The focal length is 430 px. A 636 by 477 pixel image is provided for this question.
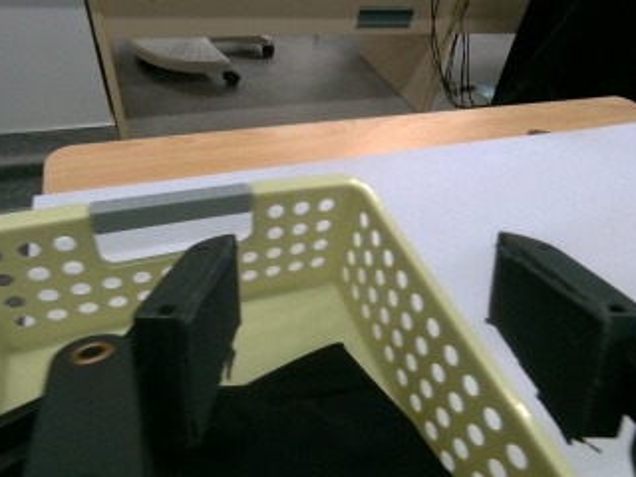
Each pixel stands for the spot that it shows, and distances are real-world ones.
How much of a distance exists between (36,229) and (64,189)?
187 millimetres

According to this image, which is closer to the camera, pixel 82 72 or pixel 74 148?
pixel 74 148

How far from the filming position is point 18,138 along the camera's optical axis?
4.281 ft

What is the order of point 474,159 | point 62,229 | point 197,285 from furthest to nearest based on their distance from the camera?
1. point 474,159
2. point 62,229
3. point 197,285

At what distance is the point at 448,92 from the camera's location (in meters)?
1.78

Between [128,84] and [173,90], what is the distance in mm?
172

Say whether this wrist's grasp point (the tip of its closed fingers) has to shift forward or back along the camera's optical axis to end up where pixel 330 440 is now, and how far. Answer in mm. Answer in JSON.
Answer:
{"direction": "forward", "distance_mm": 91}

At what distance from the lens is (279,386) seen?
22.3 cm

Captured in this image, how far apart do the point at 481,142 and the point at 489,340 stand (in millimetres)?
261

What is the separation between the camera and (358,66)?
202.9cm

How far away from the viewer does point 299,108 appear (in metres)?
1.67

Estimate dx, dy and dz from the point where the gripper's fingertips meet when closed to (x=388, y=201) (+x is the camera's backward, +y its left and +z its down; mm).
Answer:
(-259, -50, -38)

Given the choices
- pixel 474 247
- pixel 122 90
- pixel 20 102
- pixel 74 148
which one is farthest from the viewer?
pixel 122 90

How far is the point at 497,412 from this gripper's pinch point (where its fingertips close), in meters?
0.10

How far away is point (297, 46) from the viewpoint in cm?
211.1

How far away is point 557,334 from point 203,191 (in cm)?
18.3

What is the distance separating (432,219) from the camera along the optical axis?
361mm

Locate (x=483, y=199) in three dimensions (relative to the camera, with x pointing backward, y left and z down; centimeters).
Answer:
(-39.3, -15.2, -3.5)

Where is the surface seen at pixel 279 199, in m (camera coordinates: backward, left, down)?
(-0.237, 0.021, -0.021)

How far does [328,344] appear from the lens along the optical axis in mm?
261

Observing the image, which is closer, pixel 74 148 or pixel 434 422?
pixel 434 422

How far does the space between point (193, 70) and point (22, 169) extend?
0.72 m

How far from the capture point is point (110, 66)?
121.7cm

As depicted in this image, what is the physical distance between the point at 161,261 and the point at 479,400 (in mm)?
170

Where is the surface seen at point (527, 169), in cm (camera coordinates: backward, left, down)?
(-43.8, -21.4, -7.0)

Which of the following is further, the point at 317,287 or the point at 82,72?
the point at 82,72

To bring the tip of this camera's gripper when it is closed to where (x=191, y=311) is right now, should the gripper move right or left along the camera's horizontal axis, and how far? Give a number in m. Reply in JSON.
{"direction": "left", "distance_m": 0.031}
